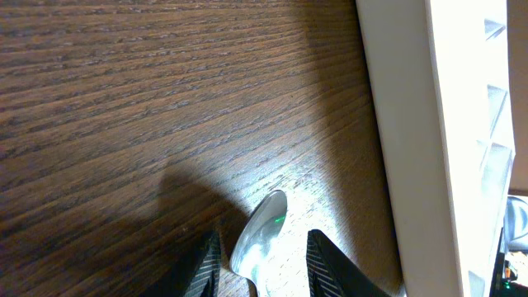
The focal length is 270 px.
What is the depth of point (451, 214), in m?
0.16
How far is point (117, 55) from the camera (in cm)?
7.7
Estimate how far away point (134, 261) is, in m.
0.08
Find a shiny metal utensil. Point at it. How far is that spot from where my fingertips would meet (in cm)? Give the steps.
Where the fingertips would meet: pixel (261, 243), depth ≈ 9.5 cm
Shiny metal utensil: pixel (257, 239), depth ≈ 10.7 cm
Ahead = object depth - fingertip depth = 10.7 - 9.5 = 1.2 cm
Right of the fingertips ≈ -0.2 cm
Down from the fingertips ≈ 0.3 cm
Straight-line distance = √(ahead² + right² + down²) = √(1.2² + (-0.2)² + 0.3²) = 1.3 cm
